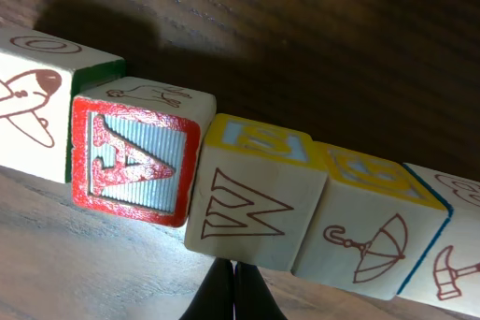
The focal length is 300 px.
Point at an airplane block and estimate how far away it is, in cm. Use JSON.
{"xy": [3, 97], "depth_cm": 6.4}
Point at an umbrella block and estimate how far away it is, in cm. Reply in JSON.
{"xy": [372, 235], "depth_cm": 7.3}
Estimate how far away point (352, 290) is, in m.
0.081
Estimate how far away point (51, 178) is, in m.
0.072
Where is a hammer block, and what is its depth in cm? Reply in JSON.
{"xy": [479, 262], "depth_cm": 7.5}
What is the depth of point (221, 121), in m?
0.084
